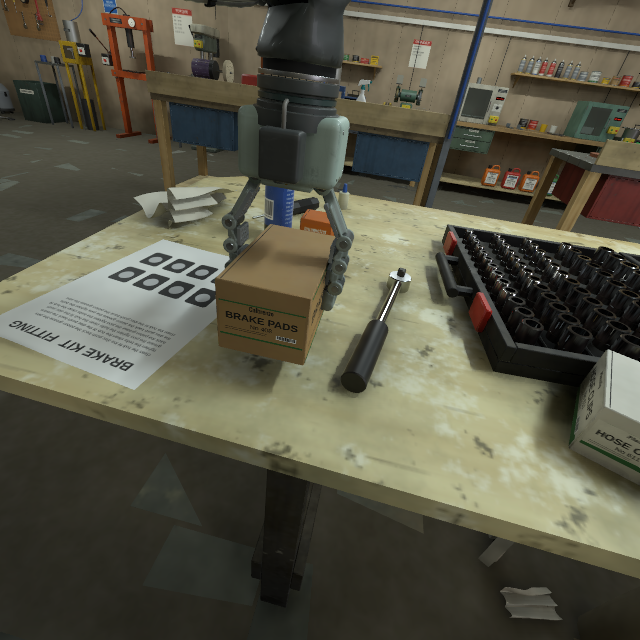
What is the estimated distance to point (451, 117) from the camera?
2.360 meters

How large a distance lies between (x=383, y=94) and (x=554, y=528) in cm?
593.8

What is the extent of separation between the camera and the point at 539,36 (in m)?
4.380

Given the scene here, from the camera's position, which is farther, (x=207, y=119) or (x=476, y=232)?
(x=207, y=119)

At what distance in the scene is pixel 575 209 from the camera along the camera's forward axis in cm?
233.9

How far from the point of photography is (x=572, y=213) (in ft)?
7.727

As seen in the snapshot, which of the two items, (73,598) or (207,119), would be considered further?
(207,119)

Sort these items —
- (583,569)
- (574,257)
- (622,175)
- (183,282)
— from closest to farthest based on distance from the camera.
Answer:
(183,282)
(574,257)
(583,569)
(622,175)

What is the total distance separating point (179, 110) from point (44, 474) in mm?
2704

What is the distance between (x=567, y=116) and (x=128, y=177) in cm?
570.3

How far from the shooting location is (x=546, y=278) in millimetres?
604

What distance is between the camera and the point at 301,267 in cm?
33.1

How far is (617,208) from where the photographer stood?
2.301m

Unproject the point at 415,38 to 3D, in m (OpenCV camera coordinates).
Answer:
(1.275, -3.758, 4.654)

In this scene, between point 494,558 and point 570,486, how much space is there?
35.81 inches

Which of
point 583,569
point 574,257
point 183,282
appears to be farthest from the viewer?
point 583,569

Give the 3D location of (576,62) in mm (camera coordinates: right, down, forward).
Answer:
(3290, -3303, 4472)

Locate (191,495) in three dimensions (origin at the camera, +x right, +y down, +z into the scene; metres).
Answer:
(-0.402, 0.550, 1.092)

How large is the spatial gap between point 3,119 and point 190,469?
7396mm

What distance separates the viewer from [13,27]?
551.4 centimetres

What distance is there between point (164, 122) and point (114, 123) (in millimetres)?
4364

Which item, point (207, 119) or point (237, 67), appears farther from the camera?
point (237, 67)

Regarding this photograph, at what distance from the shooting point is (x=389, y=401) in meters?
0.358
